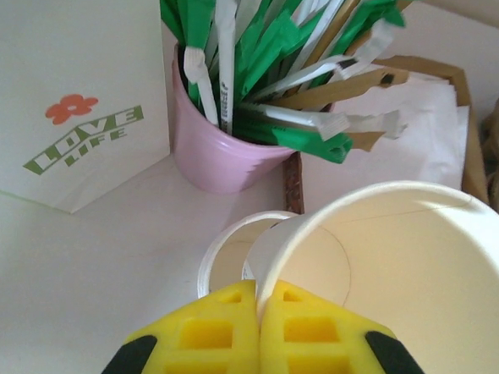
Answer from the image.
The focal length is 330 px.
The white paper bag located at (75,105) — how much sideways and how much up or down to line up?
A) 93 millimeters to the left, then 31 millimeters down B) 93 millimeters to the right, then 31 millimeters up C) 93 millimeters to the right, then 31 millimeters down D) 93 millimeters to the left, then 31 millimeters up
D)

